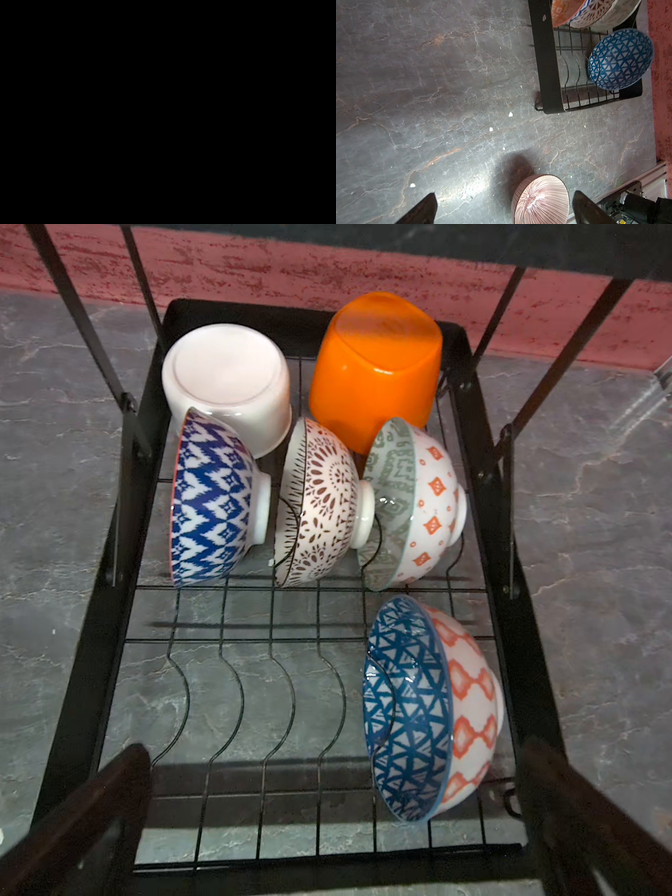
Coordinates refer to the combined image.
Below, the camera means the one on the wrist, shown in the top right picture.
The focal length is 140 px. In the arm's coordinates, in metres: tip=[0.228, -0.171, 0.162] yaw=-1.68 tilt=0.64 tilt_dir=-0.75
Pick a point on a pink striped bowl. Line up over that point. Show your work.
Pink striped bowl: at (541, 208)
Going straight down, the gripper lands at: (466, 156)
Gap right in the picture ≈ 0.143 m
Gap up in the picture ≈ -0.107 m
Picture right, in the arm's axes = (cos(yaw), sin(yaw)) = (cos(-1.68), sin(-1.68)) = (-0.109, -0.994)
Picture up, in the arm's axes = (-sin(yaw), cos(yaw)) = (0.994, -0.109)
Move = gap right × picture right + gap up × picture up = 0.143 × (-0.109, -0.994) + (-0.107) × (0.994, -0.109) = (-0.122, -0.130) m
New position = tip + move = (0.228, -0.171) + (-0.122, -0.130) = (0.106, -0.301) m
Distance to move = √((-0.122)² + (-0.130)²) = 0.178 m
Lined up before the move (within 0.02 m)? 0.178 ≥ 0.02, so no
